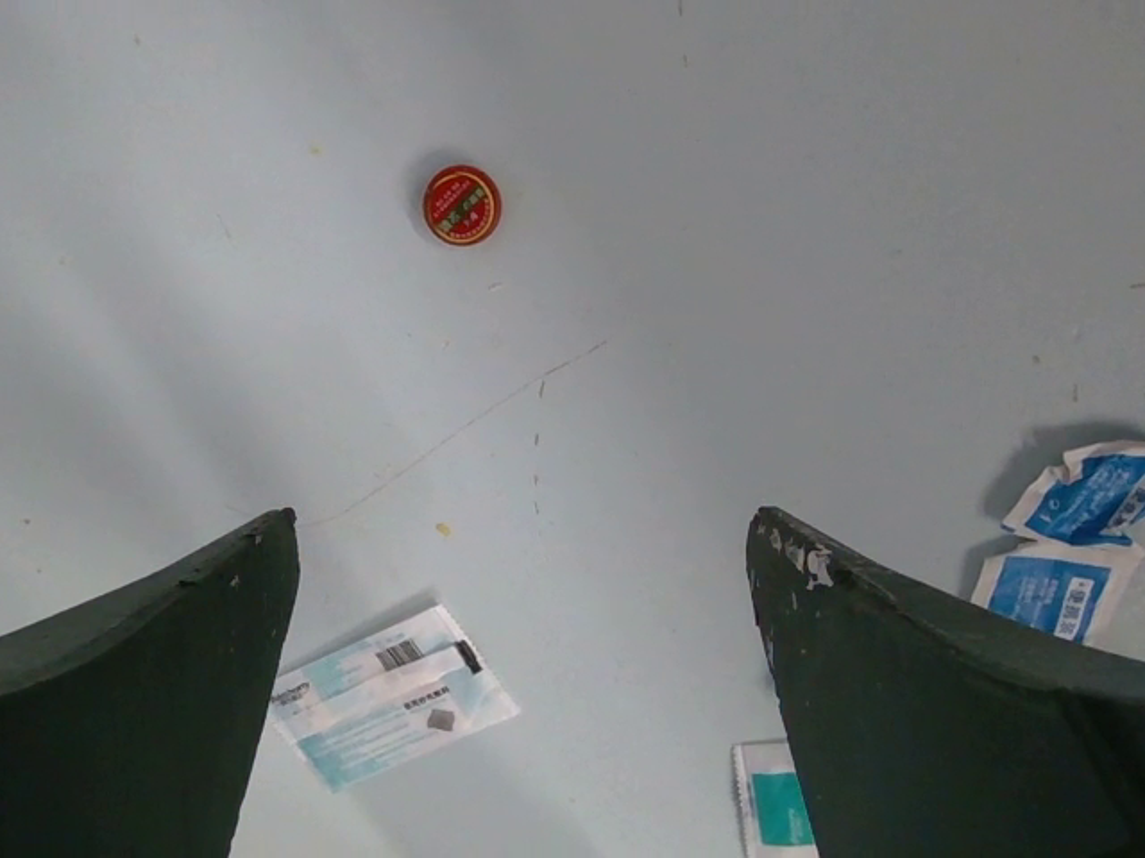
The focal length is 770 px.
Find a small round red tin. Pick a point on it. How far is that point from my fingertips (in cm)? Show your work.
Where the fingertips would meet: at (519, 529), depth ~ 14.9 cm
Small round red tin: at (462, 202), depth ~ 25.4 cm
Forward = object depth - fingertip depth = 25.4 - 14.9 = 10.5 cm
Right of the fingertips ~ -2.0 cm
Down from the fingertips ~ -9.4 cm
Distance = sqrt(forward**2 + right**2 + down**2) = sqrt(10.5**2 + (-2.0)**2 + (-9.4)**2) = 14.2 cm
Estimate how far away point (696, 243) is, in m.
0.254
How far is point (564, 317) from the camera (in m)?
0.267
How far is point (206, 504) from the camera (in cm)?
31.1
